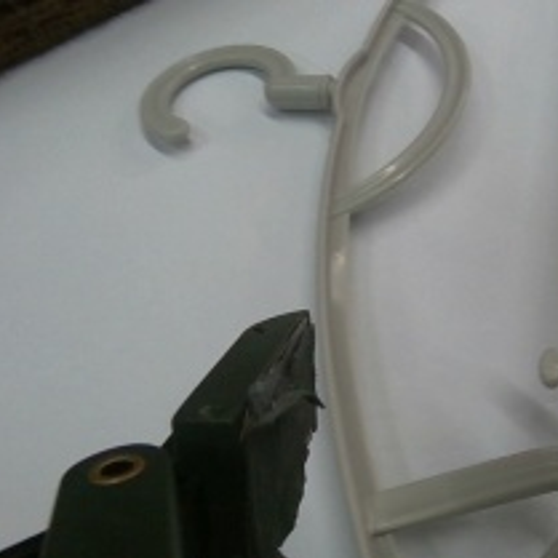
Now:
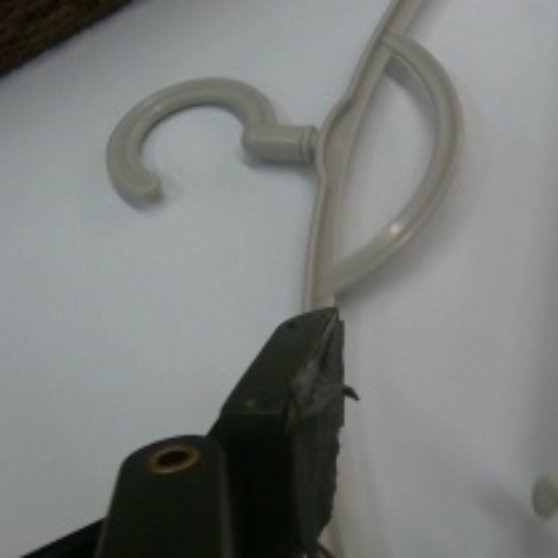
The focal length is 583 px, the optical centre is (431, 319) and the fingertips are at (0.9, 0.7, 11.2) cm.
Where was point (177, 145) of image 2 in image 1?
[205, 101]
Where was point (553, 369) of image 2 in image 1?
out of view
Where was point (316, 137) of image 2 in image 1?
[333, 84]
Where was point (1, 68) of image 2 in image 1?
[47, 42]
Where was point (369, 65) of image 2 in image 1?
[384, 26]
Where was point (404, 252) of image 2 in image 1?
[414, 185]
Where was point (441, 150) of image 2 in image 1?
[447, 101]
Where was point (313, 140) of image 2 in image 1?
[331, 87]
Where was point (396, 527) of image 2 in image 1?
[406, 417]
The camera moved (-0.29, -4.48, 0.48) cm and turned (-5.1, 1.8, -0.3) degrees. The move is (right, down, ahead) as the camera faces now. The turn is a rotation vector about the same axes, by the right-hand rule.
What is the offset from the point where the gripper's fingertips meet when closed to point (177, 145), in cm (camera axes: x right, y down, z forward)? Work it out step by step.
Match in image 1: (205, 101)
Lens distortion: small
Without the rotation = (205, 101) rotated by (5.1, -1.8, 0.3) degrees = (176, 35)
Disparity in y = 35 − 145 = -110 px
Pixels from centre = 35 − 319 = -284 px
Depth = (focal length × move down − pixels from centre × move ahead) / disparity = (583 × (-4.48) − (-284) × 0.48) / (-110) = (-2611.84 − (-136.32)) / (-110) = -2475.52 / (-110) = 22.5 cm
Right of the camera = (x − centre x) × depth / focal length = (177 − 431) × 22.5 / 583 = -9.8 cm
Down from the camera = (y − centre y) × depth / focal length = (145 − 319) × 22.5 / 583 = -6.7 cm
From the fingertips = (right, down, depth) − fingertips = (-9.8, -6.7, 22.5) − (0.9, 0.7, 11.2) = (-10.7, -7.4, 11.3) cm
Between the fingers? no
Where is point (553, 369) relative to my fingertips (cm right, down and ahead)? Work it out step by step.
Match in image 1: out of view, so can't triangulate
Depth ≈ 18.1 cm
Right of the camera = (x − centre x) × depth / focal length = (553 − 431) × 18.1 / 583 = 3.8 cm
Down from the camera = (y − centre y) × depth / focal length = (369 − 319) × 18.1 / 583 = 1.6 cm
From the fingertips = (right, down, depth) − fingertips = (3.8, 1.6, 18.1) − (0.9, 0.7, 11.2) = (2.9, 0.9, 6.9) cm
Between the fingers? no
